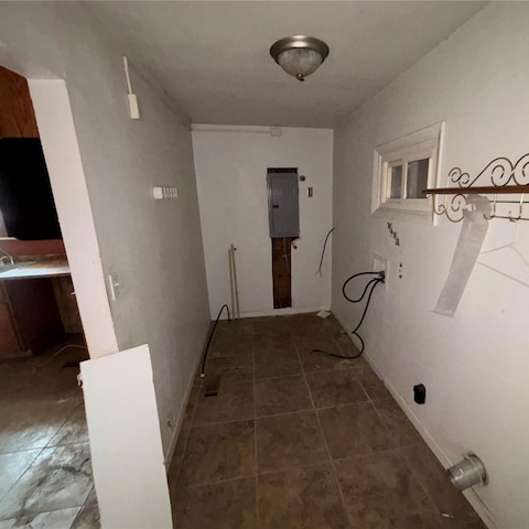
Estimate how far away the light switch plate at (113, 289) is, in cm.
115.8
